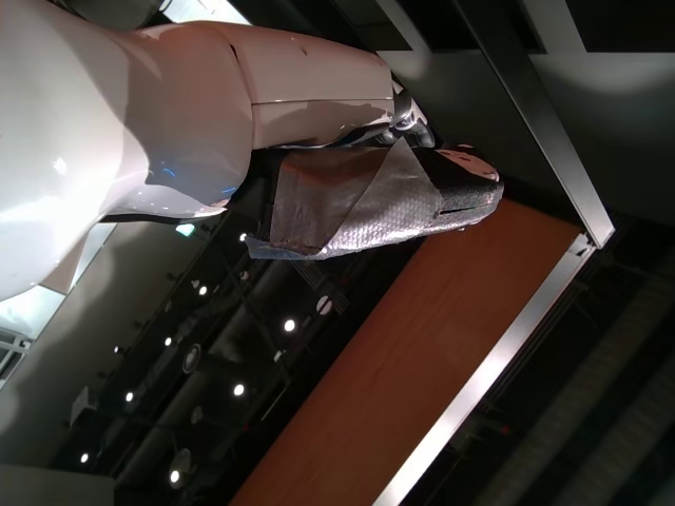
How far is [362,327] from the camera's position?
79.0cm
